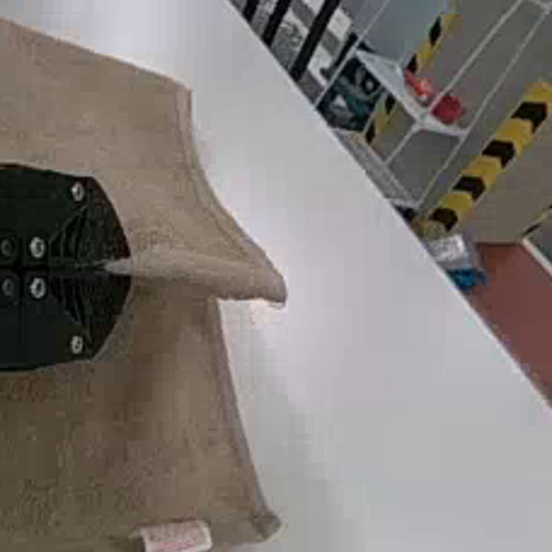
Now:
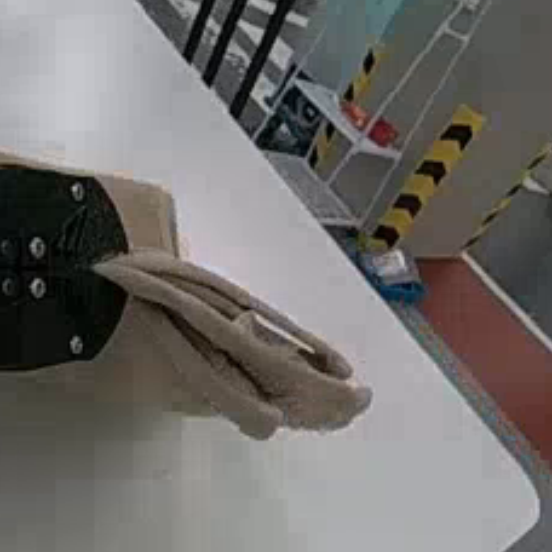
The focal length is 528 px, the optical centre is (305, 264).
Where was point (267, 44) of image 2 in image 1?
[327, 13]
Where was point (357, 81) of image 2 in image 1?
[421, 52]
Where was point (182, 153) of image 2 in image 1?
[260, 145]
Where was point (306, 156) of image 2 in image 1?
[362, 131]
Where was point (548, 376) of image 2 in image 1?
out of view
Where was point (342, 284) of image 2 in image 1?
[442, 305]
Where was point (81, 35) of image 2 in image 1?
[147, 5]
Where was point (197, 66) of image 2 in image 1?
[252, 34]
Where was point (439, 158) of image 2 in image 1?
[508, 138]
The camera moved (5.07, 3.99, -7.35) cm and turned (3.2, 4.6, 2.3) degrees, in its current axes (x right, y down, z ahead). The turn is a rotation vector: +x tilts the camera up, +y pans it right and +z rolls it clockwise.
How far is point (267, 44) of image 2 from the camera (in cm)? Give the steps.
Match in image 1: (327, 13)
Lens distortion: small
Without the rotation = (327, 13) rotated by (-3.2, -4.6, -2.3) degrees = (275, 48)
Shift in x = 275 − 267 = 8 px, too small to triangulate
Estimated depth ≈ 244.8 cm
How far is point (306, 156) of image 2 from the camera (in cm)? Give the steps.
Match in image 1: (362, 131)
Lens distortion: small
Without the rotation = (362, 131) rotated by (-3.2, -4.6, -2.3) degrees = (314, 161)
Shift in x = 314 − 306 = 8 px, too small to triangulate
Estimated depth ≈ 288.1 cm
